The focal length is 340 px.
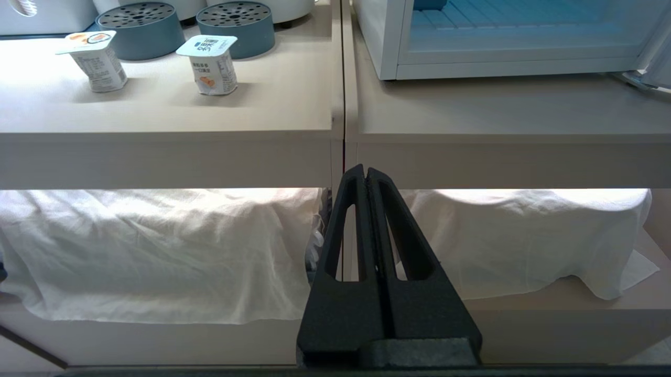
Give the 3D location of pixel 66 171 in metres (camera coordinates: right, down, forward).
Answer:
(-0.361, -0.029, 0.456)

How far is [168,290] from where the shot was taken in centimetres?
78.2

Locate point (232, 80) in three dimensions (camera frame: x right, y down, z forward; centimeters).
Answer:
(-14.0, -15.1, 46.0)

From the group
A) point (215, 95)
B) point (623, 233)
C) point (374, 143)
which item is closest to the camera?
point (374, 143)

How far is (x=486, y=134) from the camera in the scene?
16.04 inches

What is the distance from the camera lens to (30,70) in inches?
20.57

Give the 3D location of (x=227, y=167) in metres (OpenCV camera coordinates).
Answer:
(-0.142, -0.033, 0.449)

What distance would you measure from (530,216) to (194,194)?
699 millimetres

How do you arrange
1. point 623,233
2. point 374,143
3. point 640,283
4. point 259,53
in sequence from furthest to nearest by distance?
point 640,283, point 623,233, point 259,53, point 374,143

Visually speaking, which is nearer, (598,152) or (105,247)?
(598,152)

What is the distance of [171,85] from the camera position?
486 millimetres

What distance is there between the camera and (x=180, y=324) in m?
0.797

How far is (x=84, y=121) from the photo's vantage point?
1.389 ft

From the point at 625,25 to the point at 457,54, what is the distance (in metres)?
0.246

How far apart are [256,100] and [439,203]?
1.373 feet

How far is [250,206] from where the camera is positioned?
2.291 feet

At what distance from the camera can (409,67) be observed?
0.451 m

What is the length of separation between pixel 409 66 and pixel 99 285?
825mm

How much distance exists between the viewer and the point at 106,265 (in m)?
0.772

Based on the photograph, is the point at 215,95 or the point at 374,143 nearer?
the point at 374,143

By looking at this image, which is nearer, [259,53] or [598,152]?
[598,152]

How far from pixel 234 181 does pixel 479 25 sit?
41.3 centimetres

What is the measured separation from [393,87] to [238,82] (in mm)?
220
